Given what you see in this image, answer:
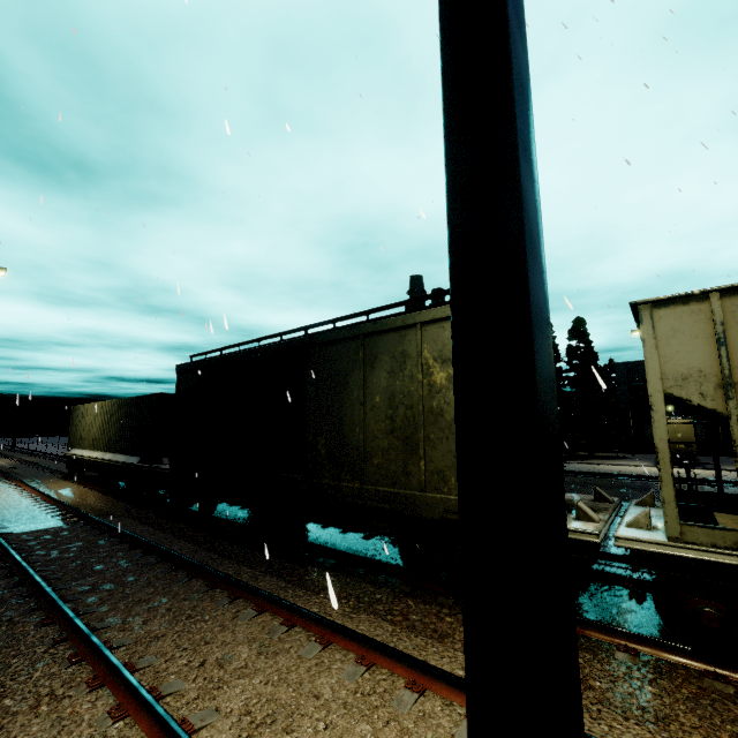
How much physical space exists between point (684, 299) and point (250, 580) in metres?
8.03

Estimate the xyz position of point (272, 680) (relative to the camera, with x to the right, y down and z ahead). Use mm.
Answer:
(-1071, 3470, 4105)

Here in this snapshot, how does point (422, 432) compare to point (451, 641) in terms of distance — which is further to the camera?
point (422, 432)

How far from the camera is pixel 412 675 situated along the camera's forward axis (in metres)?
4.06

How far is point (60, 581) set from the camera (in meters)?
6.78

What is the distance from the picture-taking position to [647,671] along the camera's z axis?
4203 mm

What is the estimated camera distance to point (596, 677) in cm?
418

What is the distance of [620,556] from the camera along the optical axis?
8.09 metres

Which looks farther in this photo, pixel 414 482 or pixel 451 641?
pixel 414 482

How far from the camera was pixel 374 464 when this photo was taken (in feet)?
22.7

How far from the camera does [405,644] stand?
15.9 ft

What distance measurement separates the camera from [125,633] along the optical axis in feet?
16.6

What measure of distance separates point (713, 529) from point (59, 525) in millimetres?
14775

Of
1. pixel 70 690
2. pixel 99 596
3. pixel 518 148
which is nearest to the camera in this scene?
pixel 518 148

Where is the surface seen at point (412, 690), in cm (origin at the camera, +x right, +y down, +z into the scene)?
(45, 337, 387)

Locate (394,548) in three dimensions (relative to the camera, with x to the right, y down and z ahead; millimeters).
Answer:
(606, 4191, 8625)

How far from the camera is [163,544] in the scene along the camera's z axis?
894cm

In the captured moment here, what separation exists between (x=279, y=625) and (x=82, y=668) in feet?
7.43

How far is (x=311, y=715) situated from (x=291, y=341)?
21.5ft

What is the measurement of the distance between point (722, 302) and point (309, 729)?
620cm

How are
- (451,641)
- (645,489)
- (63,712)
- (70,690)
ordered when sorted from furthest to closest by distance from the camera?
(645,489) → (451,641) → (70,690) → (63,712)

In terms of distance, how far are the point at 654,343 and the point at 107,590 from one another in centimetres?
924

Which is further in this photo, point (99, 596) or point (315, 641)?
point (99, 596)
